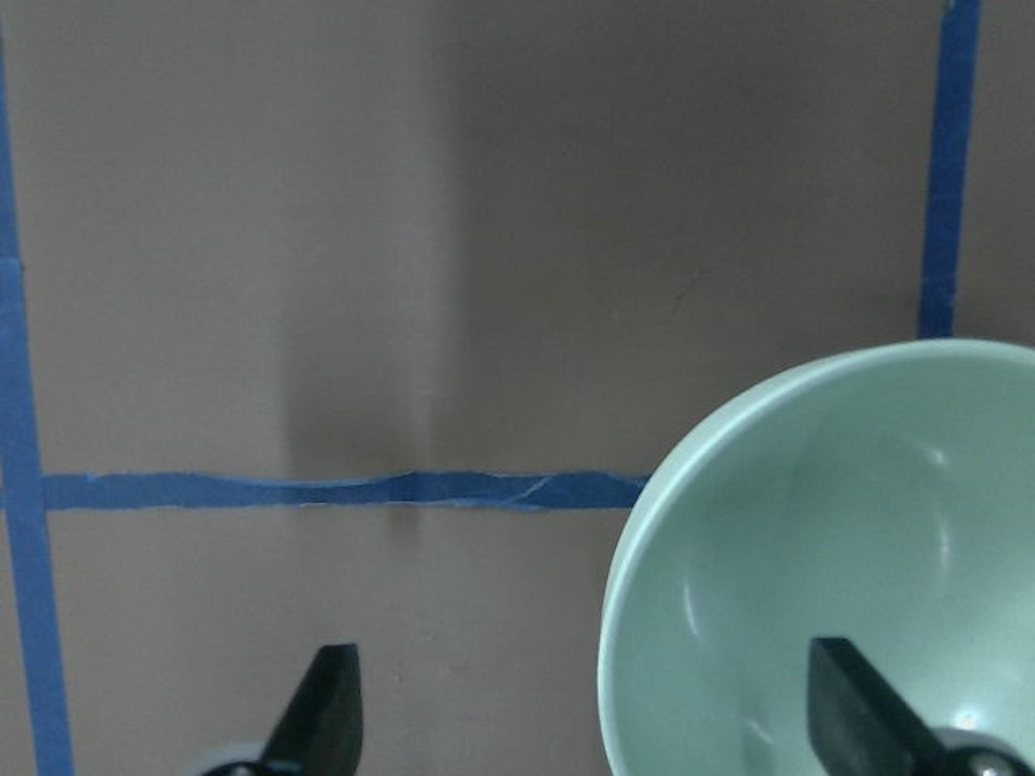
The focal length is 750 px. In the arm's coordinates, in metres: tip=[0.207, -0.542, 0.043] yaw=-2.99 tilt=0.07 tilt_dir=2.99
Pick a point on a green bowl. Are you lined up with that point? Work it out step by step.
Green bowl: pixel (841, 566)
Where the gripper would land: (558, 581)
Offset right in the image ≈ 0.076 m
Offset up in the image ≈ 0.003 m
Image right, in the arm's axes = (cos(yaw), sin(yaw)) = (cos(-2.99), sin(-2.99)) = (-0.989, -0.151)
Image up, in the arm's axes = (-sin(yaw), cos(yaw)) = (0.151, -0.989)
Move = offset right * image right + offset up * image up = 0.076 * (-0.989, -0.151) + 0.003 * (0.151, -0.989) = (-0.075, -0.014) m
New position = tip + move = (0.207, -0.542) + (-0.075, -0.014) = (0.132, -0.556) m
Length of the move = sqrt((-0.075)^2 + (-0.014)^2) = 0.076 m
Lined up (within 0.02 m)? 0.076 >= 0.02, so no
